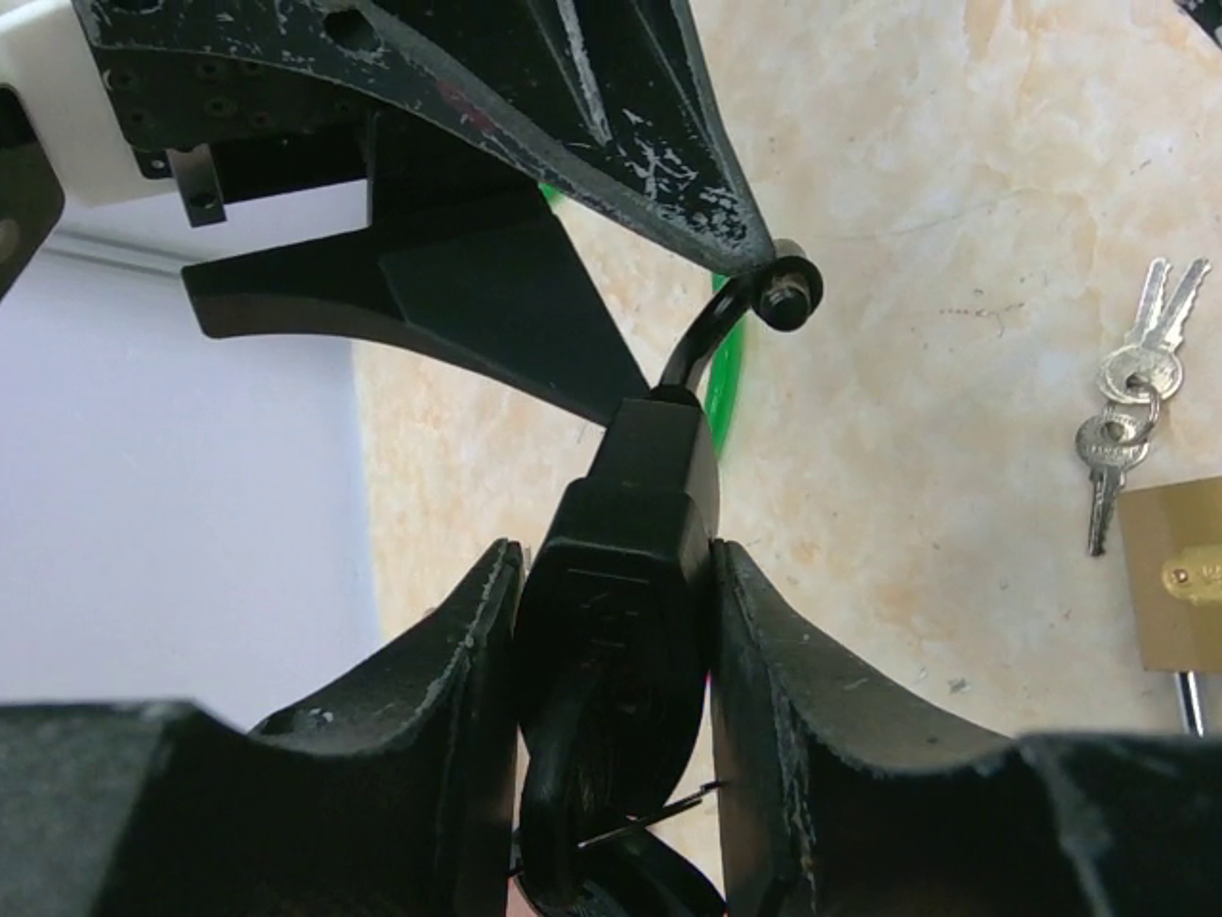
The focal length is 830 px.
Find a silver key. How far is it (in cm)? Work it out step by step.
Location: (1142, 363)
Endpoints: (1133, 404), (1168, 267)
Span in pixels = √((1168 − 1133)² + (404 − 267)²) = 141 px
Real span ≈ 4.2 cm
Depth = focal length × real span ÷ span in pixels = 830 × 4.2 ÷ 141 = 24.7 cm
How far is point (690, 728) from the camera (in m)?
0.12
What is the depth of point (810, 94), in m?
0.37
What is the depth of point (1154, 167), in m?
0.25
